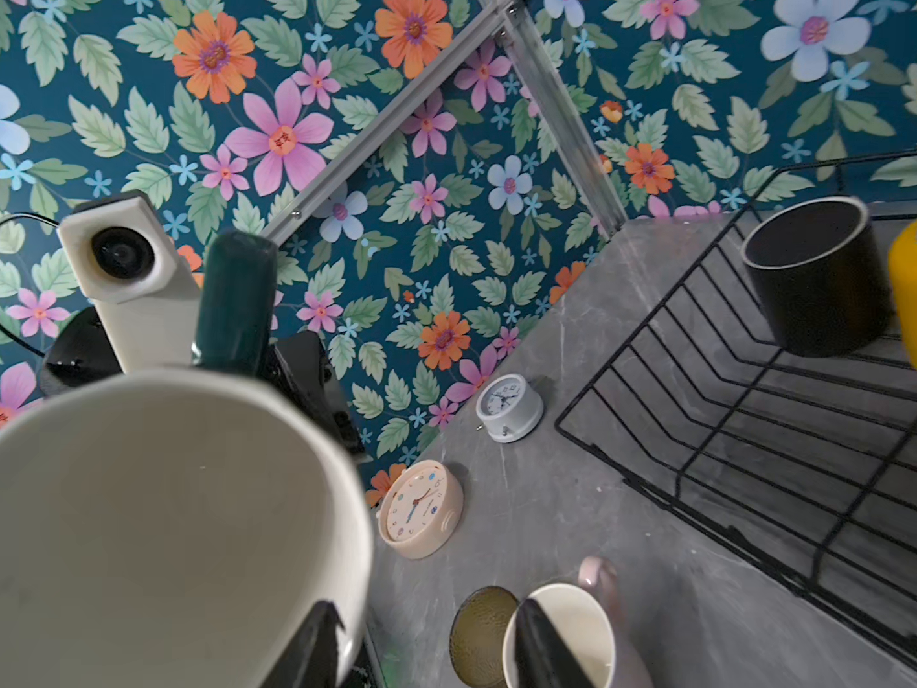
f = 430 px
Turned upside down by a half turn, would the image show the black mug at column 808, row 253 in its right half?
no

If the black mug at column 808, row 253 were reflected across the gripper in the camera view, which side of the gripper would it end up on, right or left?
left

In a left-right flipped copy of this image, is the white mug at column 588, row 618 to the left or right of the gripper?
left

